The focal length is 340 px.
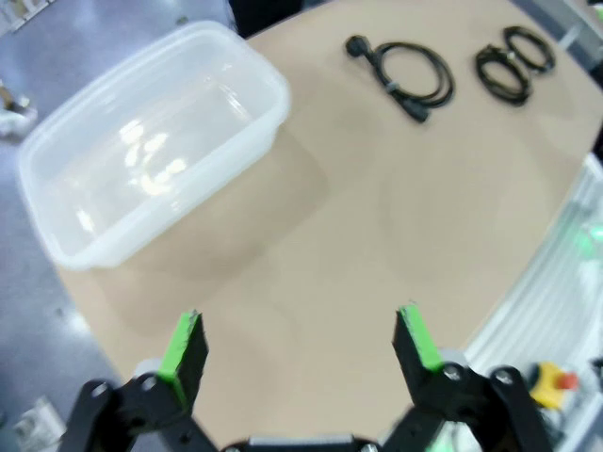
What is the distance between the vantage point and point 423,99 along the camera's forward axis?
0.513 metres

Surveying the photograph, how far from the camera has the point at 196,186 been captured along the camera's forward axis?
1.246 ft

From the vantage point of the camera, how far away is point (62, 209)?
1.261 feet

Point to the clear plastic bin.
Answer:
(142, 151)

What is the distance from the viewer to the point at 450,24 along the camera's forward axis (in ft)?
1.930

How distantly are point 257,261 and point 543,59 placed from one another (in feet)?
2.631

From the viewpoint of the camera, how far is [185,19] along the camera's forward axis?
1.673 meters

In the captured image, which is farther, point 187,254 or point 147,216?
point 187,254

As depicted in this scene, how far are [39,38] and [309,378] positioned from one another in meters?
2.758

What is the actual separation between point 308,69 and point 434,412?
0.542m

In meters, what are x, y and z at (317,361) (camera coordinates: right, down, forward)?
(0.020, 0.162, 0.404)

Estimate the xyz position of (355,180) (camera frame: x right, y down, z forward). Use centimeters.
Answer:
(7.7, -7.1, 46.9)

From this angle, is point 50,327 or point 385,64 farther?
point 50,327

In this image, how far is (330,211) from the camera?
1.492 feet

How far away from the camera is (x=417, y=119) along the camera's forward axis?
49.7cm

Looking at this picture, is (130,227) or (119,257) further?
(119,257)

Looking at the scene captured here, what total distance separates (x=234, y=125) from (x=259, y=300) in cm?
25.0

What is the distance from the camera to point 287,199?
1.496 ft
